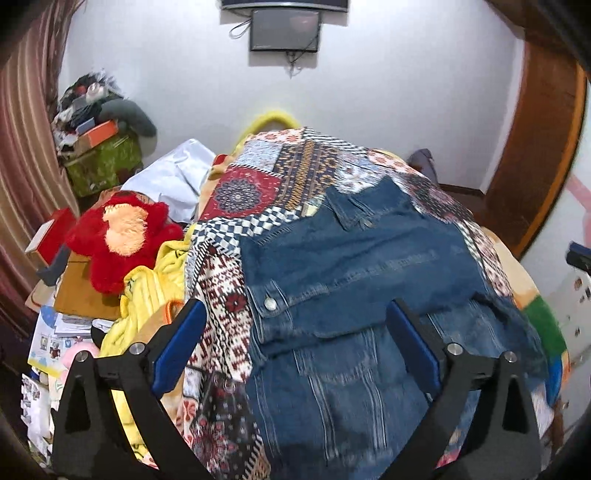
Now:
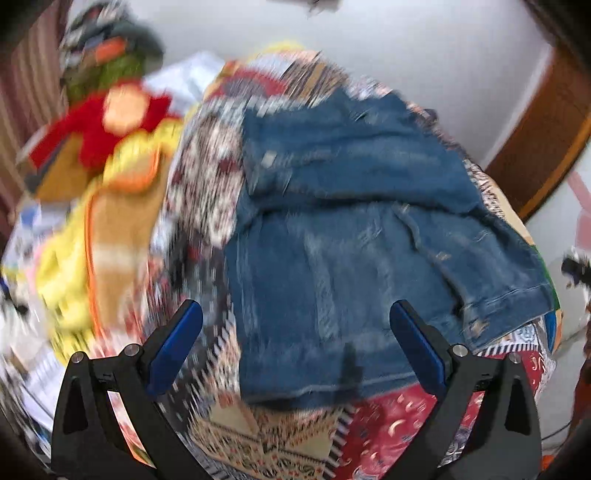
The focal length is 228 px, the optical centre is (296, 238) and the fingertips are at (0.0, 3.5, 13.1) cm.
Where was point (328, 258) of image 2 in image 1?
[332, 395]
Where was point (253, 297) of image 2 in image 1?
[274, 430]
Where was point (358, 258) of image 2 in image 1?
[357, 390]
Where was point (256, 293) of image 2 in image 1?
[276, 427]
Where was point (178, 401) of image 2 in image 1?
out of view
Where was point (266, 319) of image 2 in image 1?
[286, 448]
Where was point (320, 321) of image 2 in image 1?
[326, 448]
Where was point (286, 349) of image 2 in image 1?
[303, 471]
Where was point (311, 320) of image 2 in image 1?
[320, 448]
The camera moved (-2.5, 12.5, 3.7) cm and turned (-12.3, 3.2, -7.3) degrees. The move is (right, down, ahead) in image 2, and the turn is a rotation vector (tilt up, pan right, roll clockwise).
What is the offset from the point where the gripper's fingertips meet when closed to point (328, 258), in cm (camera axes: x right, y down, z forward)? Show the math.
Match in image 1: (332, 395)
Lens distortion: too large to triangulate
Depth by eye ≈ 23.8 cm
Right of the camera ≈ 3.5 cm
Down from the camera ≈ 2.1 cm
From the fingertips = (right, down, depth) − fingertips = (3.5, 2.1, 23.8) − (0.0, 3.5, 13.1) = (3.5, -1.4, 10.7) cm
Between the fingers? no
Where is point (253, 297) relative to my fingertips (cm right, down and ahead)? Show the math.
Match in image 1: (274, 430)
Lens distortion: too large to triangulate
Depth by eye ≈ 21.1 cm
Right of the camera ≈ -4.1 cm
Down from the camera ≈ 5.7 cm
From the fingertips = (right, down, depth) − fingertips = (-4.1, 5.7, 21.1) − (0.0, 3.5, 13.1) = (-4.1, 2.2, 8.0) cm
Between the fingers? no
